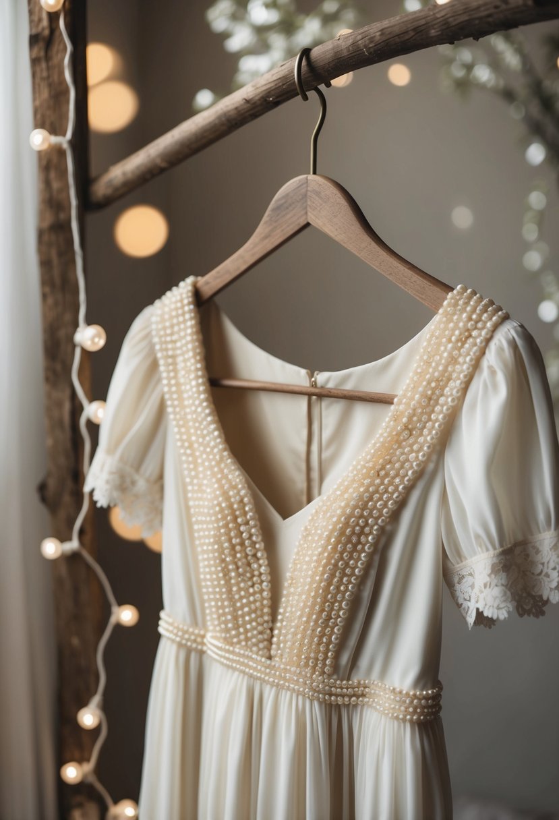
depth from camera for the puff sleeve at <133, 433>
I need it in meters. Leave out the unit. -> 1.140
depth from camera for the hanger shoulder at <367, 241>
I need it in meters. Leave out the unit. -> 0.996
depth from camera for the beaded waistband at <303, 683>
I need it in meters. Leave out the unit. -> 1.039
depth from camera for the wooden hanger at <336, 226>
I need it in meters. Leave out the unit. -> 1.013
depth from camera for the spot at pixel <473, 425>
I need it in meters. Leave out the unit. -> 0.970
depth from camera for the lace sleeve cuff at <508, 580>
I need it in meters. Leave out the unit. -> 0.955
